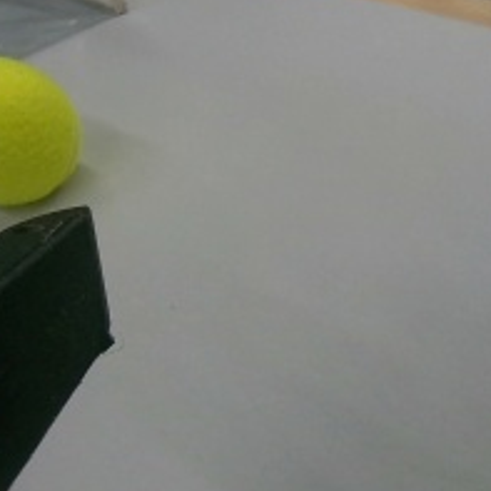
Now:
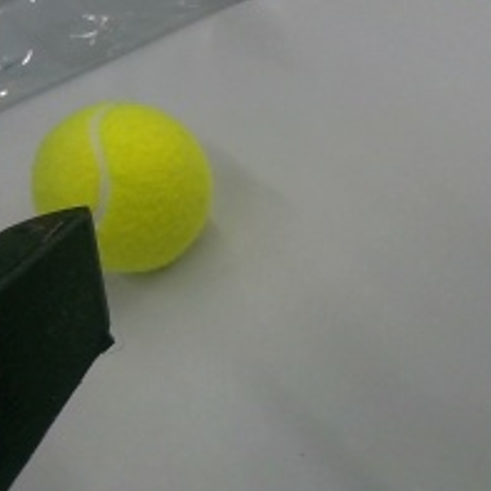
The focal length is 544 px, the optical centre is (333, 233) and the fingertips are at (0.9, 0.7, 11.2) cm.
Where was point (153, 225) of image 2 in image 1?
[22, 144]
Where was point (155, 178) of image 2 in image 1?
[19, 103]
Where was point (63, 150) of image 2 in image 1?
out of view
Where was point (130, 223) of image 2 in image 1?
[1, 140]
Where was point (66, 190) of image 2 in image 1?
out of view
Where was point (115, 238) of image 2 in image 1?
out of view
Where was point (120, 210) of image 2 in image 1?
out of view
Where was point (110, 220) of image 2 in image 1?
out of view
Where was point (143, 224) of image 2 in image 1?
[13, 142]
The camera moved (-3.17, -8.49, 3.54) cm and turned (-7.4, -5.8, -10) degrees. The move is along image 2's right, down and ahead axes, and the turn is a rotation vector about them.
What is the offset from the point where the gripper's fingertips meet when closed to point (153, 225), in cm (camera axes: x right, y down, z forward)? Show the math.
In image 1: (22, 144)
Lens distortion: small
Without the rotation = (22, 144) rotated by (7.4, 5.8, 10) degrees = (107, 29)
Disparity in y = 29 - 225 = -196 px
Pixels from centre = 29 - 233 = -204 px
Depth = (focal length * move down - pixels from centre * move ahead) / disparity = (544 * (-8.49) - (-204) * 3.54) / (-196) = (-4618.56 - (-722.16)) / (-196) = -3896.4 / (-196) = 19.9 cm
Right of the camera = (x - centre x) * depth / focal length = (153 - 333) * 19.9 / 544 = -6.6 cm
Down from the camera = (y - centre y) * depth / focal length = (225 - 233) * 19.9 / 544 = -0.3 cm
Offset = (right, down, depth) - fingertips = (-6.6, -0.3, 19.9) - (0.9, 0.7, 11.2) = (-7.5, -1.0, 8.7) cm
Between the fingers? no
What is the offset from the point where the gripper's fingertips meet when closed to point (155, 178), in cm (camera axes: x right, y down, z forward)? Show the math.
In image 1: (19, 103)
Lens distortion: small
Without the rotation = (19, 103) rotated by (7.4, 5.8, 10) degrees = (109, -14)
Disparity in y = -14 - 178 = -192 px
Pixels from centre = -14 - 233 = -247 px
Depth = (focal length * move down - pixels from centre * move ahead) / disparity = (544 * (-8.49) - (-247) * 3.54) / (-192) = (-4618.56 - (-874.38)) / (-192) = -3744.18 / (-192) = 19.5 cm
Right of the camera = (x - centre x) * depth / focal length = (155 - 333) * 19.5 / 544 = -6.4 cm
Down from the camera = (y - centre y) * depth / focal length = (178 - 233) * 19.5 / 544 = -2.0 cm
Offset = (right, down, depth) - fingertips = (-6.4, -2.0, 19.5) - (0.9, 0.7, 11.2) = (-7.3, -2.7, 8.3) cm
Between the fingers? no
